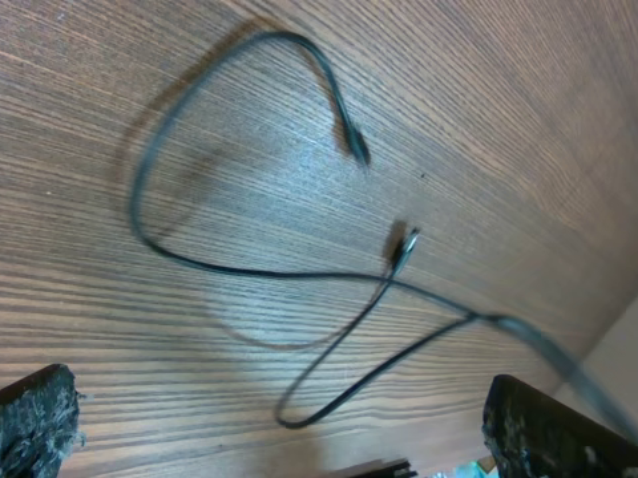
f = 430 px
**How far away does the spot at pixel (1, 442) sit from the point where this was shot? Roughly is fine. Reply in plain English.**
About 67mm from the camera.

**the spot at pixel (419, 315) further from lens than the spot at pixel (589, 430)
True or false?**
true

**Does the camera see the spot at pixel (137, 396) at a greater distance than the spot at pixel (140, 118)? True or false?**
true

